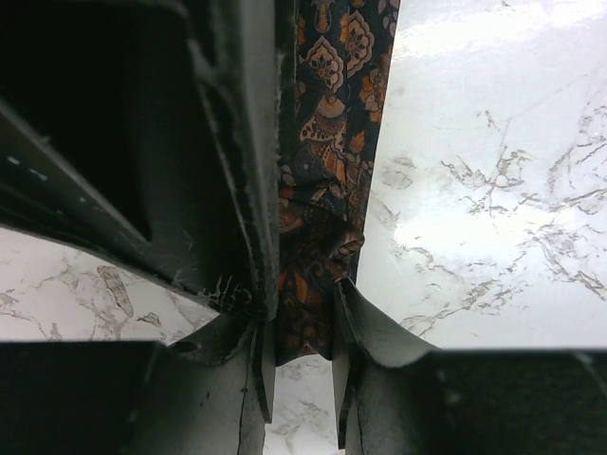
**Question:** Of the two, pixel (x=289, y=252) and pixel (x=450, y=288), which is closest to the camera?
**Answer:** pixel (x=289, y=252)

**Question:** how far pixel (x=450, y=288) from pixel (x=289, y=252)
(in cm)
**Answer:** roughly 7.0 cm

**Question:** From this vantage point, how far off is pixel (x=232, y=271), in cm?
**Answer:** roughly 7.3 cm

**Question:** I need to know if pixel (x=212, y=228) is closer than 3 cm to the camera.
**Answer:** no

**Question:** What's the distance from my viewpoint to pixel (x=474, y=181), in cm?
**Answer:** roughly 14.2 cm

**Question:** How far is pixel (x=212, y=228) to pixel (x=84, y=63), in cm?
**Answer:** roughly 3.0 cm

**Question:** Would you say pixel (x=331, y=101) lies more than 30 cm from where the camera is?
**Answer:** no

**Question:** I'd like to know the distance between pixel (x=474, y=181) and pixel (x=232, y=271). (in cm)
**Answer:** roughly 10.7 cm

